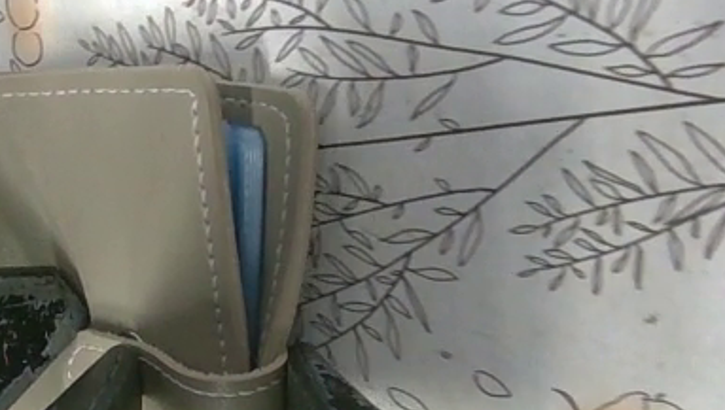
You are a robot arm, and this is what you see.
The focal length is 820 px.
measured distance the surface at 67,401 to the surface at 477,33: 7.8 cm
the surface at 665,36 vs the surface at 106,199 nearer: the surface at 665,36
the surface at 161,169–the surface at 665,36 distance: 7.5 cm
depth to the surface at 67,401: 10.5 cm
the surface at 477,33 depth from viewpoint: 12.3 cm
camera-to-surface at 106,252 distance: 14.2 cm
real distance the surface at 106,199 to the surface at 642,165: 8.4 cm
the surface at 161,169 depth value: 13.3 cm
